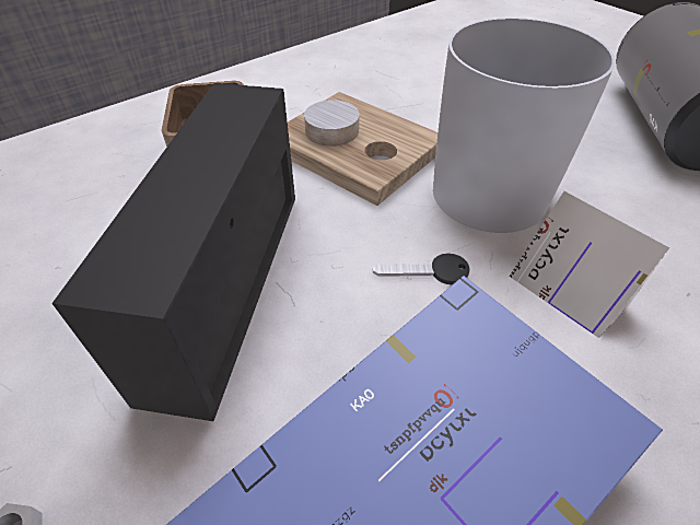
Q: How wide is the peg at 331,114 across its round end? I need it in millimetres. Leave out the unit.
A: 37
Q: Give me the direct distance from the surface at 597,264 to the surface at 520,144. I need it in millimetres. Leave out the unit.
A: 68
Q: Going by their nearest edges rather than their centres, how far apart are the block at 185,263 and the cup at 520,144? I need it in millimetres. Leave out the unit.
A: 83
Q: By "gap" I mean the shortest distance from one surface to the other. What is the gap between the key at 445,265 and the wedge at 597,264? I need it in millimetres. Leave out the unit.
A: 21
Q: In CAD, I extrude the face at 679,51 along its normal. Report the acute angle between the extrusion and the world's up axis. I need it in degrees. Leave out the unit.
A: 43
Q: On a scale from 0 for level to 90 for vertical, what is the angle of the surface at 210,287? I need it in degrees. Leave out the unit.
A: 90
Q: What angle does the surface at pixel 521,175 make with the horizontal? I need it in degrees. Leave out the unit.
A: 87
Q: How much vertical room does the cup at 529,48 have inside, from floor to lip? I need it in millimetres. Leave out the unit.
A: 85
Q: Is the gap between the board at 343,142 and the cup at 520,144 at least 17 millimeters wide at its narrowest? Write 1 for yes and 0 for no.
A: 0
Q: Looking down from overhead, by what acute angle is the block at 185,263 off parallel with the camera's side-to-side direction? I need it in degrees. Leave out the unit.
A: 81
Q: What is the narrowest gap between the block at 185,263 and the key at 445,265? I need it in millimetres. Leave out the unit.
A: 55
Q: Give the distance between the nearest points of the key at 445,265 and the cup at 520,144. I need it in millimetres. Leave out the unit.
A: 28
